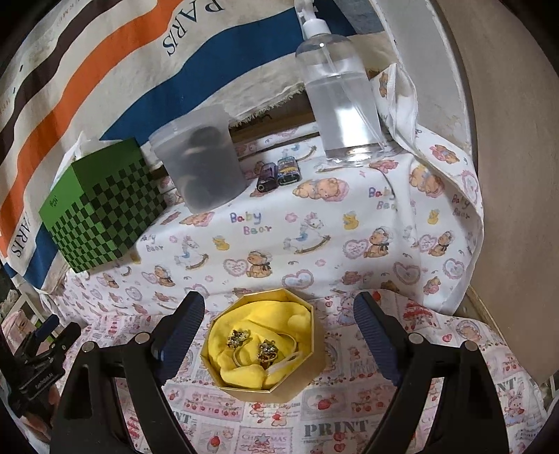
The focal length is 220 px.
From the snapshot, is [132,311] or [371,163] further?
[132,311]

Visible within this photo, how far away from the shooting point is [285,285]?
0.808 feet

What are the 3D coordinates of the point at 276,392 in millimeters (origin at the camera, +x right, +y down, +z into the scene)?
(-2, 128, 141)

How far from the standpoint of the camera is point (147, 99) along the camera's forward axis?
216 mm

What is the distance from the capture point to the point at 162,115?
0.782 feet

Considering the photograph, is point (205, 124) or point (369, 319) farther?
point (205, 124)

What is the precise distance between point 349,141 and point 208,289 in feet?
0.811

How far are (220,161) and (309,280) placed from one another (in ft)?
0.544

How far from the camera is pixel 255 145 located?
0.280 m

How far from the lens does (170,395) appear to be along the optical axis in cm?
17.9

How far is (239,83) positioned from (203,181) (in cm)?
12.7

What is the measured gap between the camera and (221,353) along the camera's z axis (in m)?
0.195

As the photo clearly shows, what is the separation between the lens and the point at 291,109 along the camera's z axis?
1.001 ft

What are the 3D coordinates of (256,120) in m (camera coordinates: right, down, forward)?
(-0.040, -0.199, 0.333)

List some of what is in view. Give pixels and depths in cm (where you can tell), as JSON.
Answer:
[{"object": "clear pump bottle", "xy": [339, 98]}, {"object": "gold octagonal box", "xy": [300, 377], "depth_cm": 15.4}, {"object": "frosted plastic cup", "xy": [199, 164], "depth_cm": 20.2}]

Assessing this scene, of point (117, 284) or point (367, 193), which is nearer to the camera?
point (367, 193)

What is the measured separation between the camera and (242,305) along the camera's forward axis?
24.0 centimetres

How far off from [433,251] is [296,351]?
0.200m
